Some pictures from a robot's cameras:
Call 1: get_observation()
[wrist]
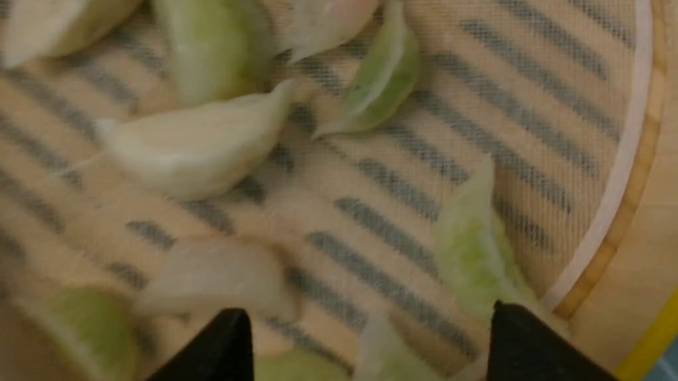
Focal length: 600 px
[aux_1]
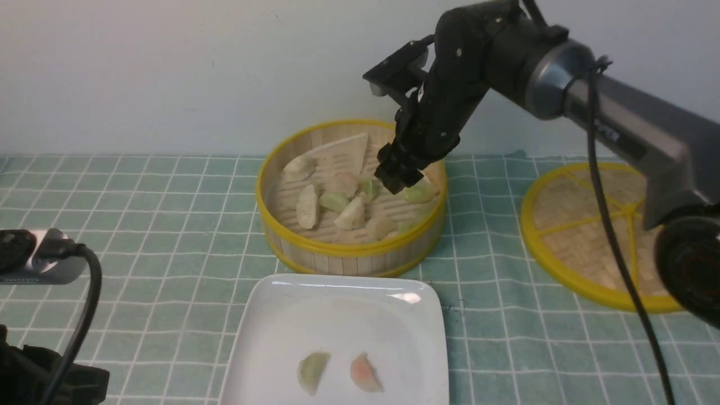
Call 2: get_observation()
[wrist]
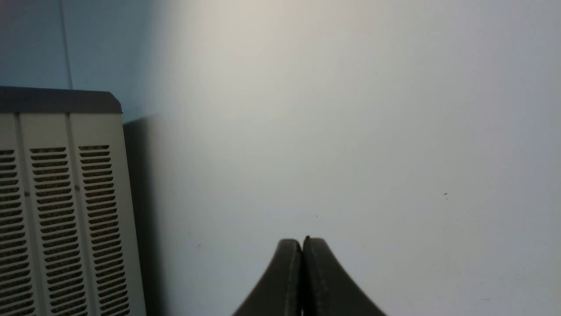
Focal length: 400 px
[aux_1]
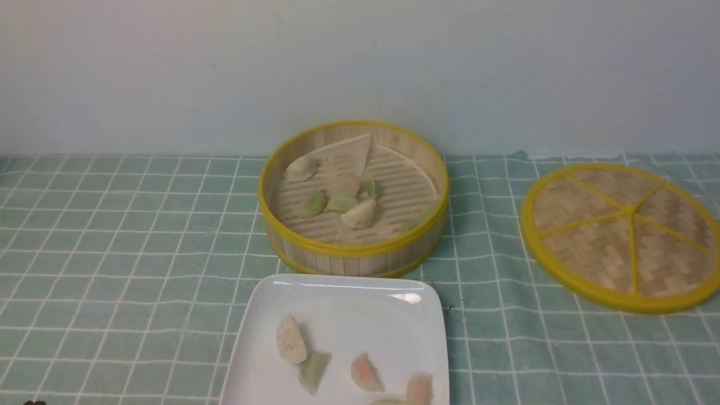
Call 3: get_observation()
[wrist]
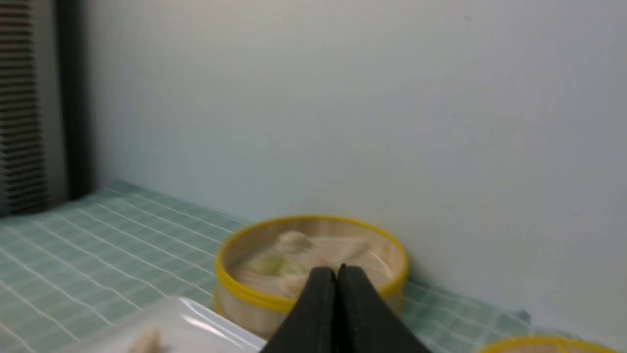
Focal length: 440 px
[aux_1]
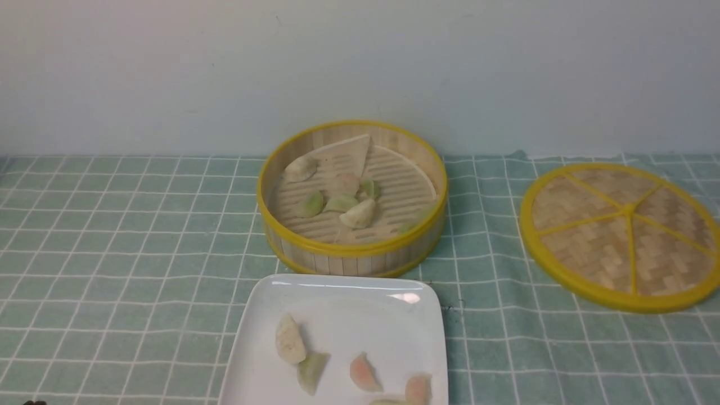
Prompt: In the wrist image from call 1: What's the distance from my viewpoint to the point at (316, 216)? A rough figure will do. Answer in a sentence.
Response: The camera depth at the point at (316, 216) is 19 cm.

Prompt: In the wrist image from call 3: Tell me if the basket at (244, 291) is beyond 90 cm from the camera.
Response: Nope.

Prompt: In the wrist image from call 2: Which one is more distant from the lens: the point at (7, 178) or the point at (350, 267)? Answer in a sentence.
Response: Checking the point at (7, 178) against the point at (350, 267), the farther from the camera turns out to be the point at (7, 178).

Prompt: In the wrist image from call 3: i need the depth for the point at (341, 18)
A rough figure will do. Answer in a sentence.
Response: Relative to the camera, the point at (341, 18) sits at a depth of 66 cm.

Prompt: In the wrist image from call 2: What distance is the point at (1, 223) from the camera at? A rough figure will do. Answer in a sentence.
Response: Along the camera's viewing axis, the point at (1, 223) is 36 cm out.

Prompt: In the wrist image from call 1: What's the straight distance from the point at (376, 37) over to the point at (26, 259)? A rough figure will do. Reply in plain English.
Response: Straight-line distance, the point at (376, 37) to the point at (26, 259): 13 cm.

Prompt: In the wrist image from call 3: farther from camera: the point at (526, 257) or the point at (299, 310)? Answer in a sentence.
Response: Between the point at (526, 257) and the point at (299, 310), the object deeper in the scene is the point at (526, 257).

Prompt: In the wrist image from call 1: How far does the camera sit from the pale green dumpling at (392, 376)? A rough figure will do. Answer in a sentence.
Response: Relative to the camera, the pale green dumpling at (392, 376) sits at a depth of 18 cm.

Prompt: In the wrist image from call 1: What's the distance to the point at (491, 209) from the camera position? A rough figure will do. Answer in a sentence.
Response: The point at (491, 209) is at a depth of 19 cm.

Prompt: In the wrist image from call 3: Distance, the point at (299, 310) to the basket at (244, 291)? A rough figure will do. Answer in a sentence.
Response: Going straight from the point at (299, 310) to the basket at (244, 291) covers 47 cm.

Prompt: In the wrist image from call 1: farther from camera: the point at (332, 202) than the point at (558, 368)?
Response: Yep.

